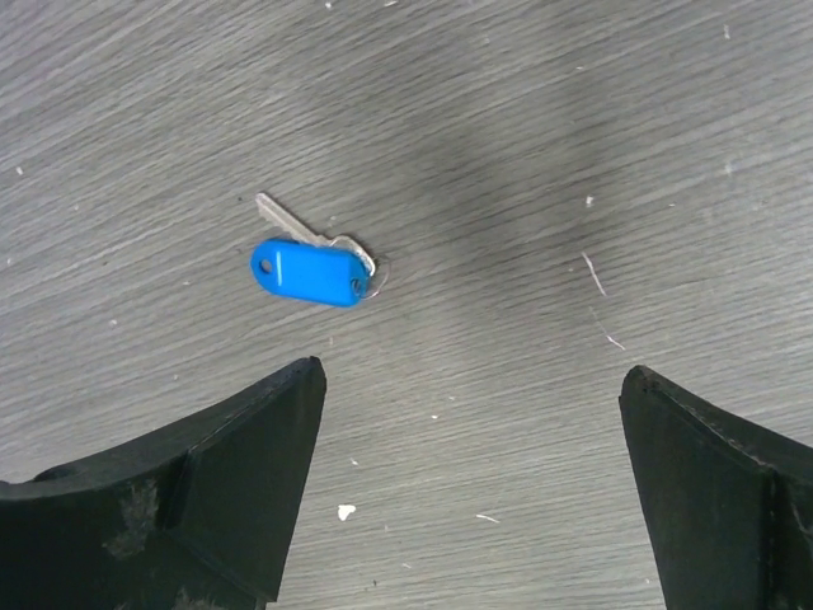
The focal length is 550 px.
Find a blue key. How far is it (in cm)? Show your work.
Position in the image: (314, 273)
Opposite edges: (304, 300), (315, 247)
Span in pixels = √((315 − 304)² + (300 − 247)²) = 54 px
True span ≈ 2.1 cm
Distance from the camera = focal length × true span ÷ span in pixels = 550 × 2.1 ÷ 54 = 21.4 cm
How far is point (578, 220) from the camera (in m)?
0.184
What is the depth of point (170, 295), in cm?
22.6
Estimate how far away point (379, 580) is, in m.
0.251
